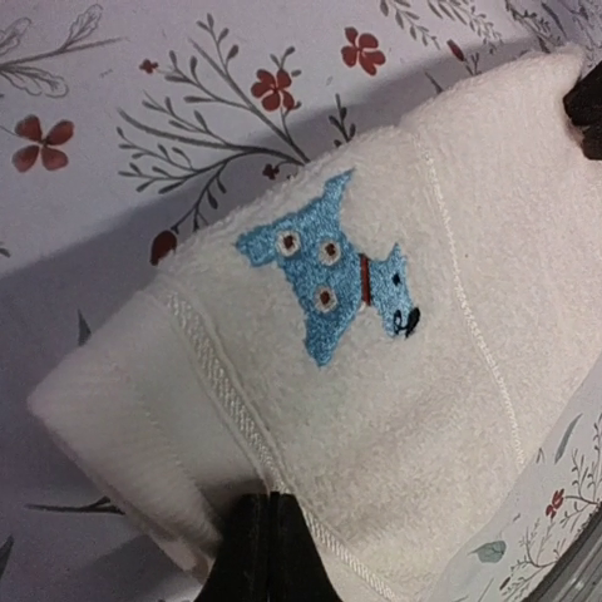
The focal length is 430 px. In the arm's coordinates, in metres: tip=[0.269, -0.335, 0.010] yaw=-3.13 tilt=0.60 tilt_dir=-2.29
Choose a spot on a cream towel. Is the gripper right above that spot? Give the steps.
Cream towel: pixel (211, 395)
Where the gripper would land: (255, 498)
Error right in the picture ~ -0.014 m
Error up in the picture ~ 0.031 m
Picture right, in the arm's axes = (cos(yaw), sin(yaw)) = (cos(-3.13), sin(-3.13)) = (-1.000, -0.012)
Picture up, in the arm's axes = (-sin(yaw), cos(yaw)) = (0.012, -1.000)
Move = error right * picture right + error up * picture up = -0.014 * (-1.000, -0.012) + 0.031 * (0.012, -1.000) = (0.014, -0.031) m
New position = tip + move = (0.269, -0.335) + (0.014, -0.031) = (0.283, -0.366) m
Distance to move = sqrt(0.014**2 + (-0.031)**2) = 0.034 m
Lined up (within 0.02 m)? 0.034 >= 0.02, so no
